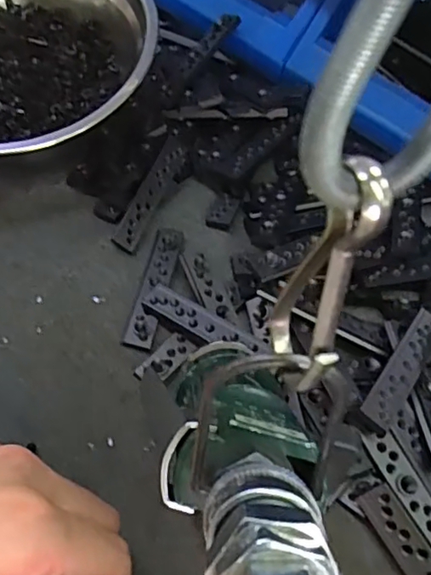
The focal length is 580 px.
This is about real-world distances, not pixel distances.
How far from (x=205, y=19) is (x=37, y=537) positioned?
1.316 feet

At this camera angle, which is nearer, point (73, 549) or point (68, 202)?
point (73, 549)

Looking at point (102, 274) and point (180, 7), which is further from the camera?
point (180, 7)

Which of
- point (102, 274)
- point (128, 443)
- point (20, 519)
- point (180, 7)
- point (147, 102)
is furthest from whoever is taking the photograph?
point (180, 7)

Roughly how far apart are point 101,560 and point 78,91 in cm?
33.4

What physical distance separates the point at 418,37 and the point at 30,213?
295 millimetres

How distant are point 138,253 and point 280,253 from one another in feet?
0.300

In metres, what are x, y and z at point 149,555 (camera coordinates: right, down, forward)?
(-0.033, 0.132, 0.283)

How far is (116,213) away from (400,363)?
198 mm

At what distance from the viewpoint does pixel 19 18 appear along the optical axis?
1.433 feet

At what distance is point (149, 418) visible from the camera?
31.7 centimetres

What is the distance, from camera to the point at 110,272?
14.36 inches

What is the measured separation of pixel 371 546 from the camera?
0.298 meters

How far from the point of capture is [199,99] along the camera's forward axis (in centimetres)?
41.8

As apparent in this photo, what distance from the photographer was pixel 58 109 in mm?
420

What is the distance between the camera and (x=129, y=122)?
1.337 ft

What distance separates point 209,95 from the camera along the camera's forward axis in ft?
1.368

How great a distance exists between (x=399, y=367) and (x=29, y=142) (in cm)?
24.6

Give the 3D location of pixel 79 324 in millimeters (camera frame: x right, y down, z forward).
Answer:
(-83, 22, 343)

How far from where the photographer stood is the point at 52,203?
0.390 m

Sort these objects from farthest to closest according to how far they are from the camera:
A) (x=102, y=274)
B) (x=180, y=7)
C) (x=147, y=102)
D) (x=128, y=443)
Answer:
(x=180, y=7) > (x=147, y=102) > (x=102, y=274) > (x=128, y=443)

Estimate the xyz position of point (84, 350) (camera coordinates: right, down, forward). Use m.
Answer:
(-0.078, 0.037, 0.335)

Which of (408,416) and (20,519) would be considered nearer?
(20,519)
